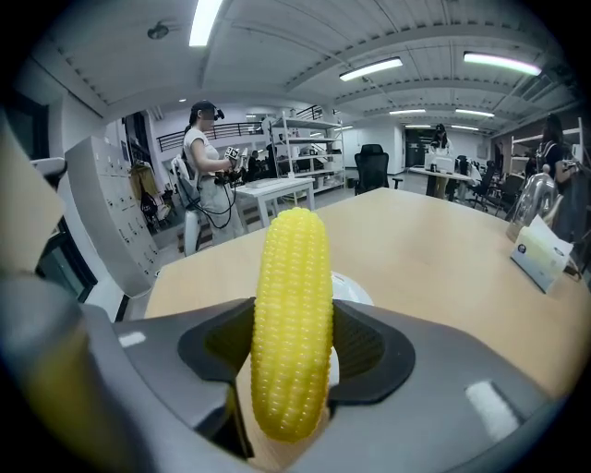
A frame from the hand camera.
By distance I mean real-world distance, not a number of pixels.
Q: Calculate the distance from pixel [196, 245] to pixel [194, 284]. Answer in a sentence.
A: The direct distance between pixel [196, 245] and pixel [194, 284] works out to 1013 mm.
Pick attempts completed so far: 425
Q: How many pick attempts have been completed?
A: 425 pick attempts
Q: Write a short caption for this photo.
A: Gripper holding corn in a workshop
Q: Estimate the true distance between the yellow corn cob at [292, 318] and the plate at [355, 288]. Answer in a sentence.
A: The distance from the yellow corn cob at [292, 318] to the plate at [355, 288] is 138 mm.
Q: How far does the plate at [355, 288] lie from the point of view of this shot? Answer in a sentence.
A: The estimated depth of the plate at [355, 288] from the camera is 178 mm.
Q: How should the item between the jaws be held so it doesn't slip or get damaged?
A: Firmly but gently, around its middle
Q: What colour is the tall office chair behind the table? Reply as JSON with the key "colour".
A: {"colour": "black"}
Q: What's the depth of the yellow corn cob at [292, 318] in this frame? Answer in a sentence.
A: The yellow corn cob at [292, 318] sits 75 mm from the camera.
